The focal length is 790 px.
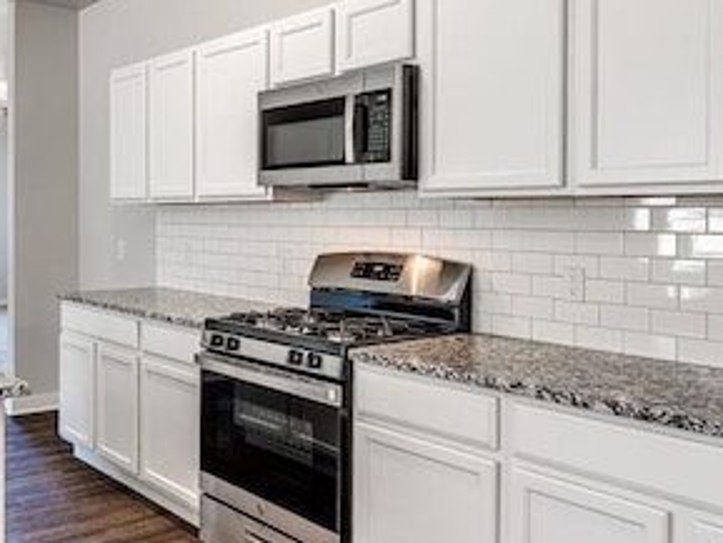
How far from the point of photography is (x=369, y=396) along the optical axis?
2443mm

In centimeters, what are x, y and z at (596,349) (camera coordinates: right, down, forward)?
(68, 23, 262)

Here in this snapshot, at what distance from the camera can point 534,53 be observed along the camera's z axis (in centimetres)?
238

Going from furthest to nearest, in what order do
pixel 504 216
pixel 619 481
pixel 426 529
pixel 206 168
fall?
pixel 206 168, pixel 504 216, pixel 426 529, pixel 619 481

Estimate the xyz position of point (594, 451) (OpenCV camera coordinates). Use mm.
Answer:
(510, 411, 2005)

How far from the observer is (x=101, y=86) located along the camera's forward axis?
15.6 ft

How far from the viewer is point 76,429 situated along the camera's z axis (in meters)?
3.85

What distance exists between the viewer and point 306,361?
2.57 m

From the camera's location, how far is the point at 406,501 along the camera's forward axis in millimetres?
2384

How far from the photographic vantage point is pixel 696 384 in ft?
7.11

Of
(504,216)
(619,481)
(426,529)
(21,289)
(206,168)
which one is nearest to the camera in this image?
(619,481)

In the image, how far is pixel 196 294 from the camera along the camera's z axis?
407 cm

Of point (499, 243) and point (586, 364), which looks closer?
point (586, 364)

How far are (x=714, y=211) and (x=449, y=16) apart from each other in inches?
36.9

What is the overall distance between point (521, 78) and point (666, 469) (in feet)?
3.69

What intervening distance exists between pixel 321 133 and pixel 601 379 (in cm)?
129

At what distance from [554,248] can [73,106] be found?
344cm

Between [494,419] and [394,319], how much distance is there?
0.90m

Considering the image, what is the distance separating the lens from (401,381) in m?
2.36

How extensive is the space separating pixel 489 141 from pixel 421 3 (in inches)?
21.2

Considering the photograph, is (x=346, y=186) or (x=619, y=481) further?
(x=346, y=186)

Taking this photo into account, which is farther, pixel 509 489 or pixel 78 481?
pixel 78 481

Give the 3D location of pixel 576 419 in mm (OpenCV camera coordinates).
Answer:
(479, 342, 2028)
